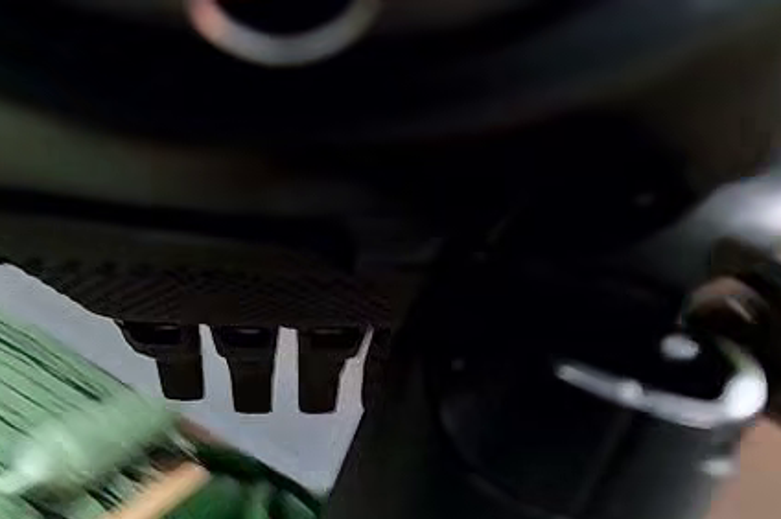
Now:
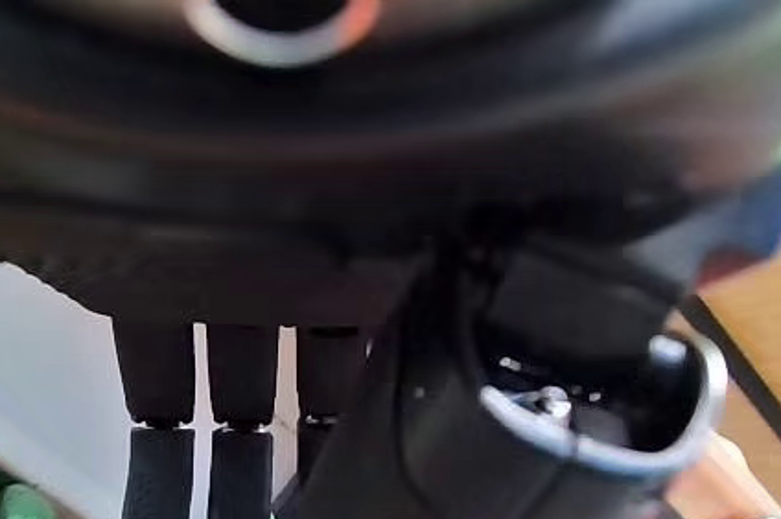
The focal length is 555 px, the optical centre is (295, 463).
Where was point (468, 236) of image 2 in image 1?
on the gripper
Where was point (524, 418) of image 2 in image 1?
moved
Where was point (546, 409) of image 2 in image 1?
moved
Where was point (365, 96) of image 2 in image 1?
on the gripper
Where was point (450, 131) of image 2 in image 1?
on the gripper
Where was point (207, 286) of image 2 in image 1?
on the gripper
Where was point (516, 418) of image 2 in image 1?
moved
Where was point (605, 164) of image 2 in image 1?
on the gripper
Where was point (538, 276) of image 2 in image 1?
on the gripper
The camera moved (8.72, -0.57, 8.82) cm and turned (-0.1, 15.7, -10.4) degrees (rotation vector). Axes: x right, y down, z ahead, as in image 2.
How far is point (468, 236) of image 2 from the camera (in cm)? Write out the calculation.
In image 1: it moves with the camera, so can't triangulate
Estimated depth ~ 5.5 cm
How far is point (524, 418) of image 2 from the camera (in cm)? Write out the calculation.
In image 1: it moved, so can't triangulate
Estimated depth ~ 5.1 cm
